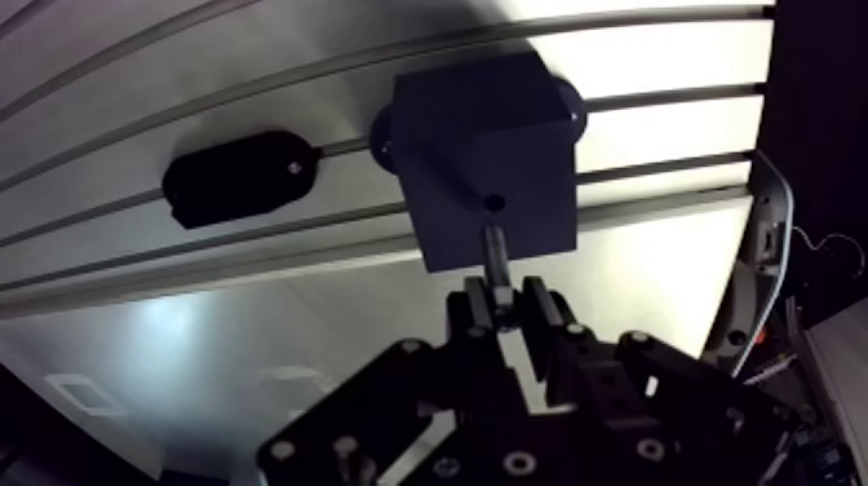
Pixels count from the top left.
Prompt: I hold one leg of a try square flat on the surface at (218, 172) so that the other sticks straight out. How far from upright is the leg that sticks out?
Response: ~38°.

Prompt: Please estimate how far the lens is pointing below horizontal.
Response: ~49°.

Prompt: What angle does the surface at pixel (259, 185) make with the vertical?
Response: ~69°.

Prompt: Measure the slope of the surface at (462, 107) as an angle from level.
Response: ~86°.

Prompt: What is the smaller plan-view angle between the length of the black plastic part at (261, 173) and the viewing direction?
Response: ~81°.

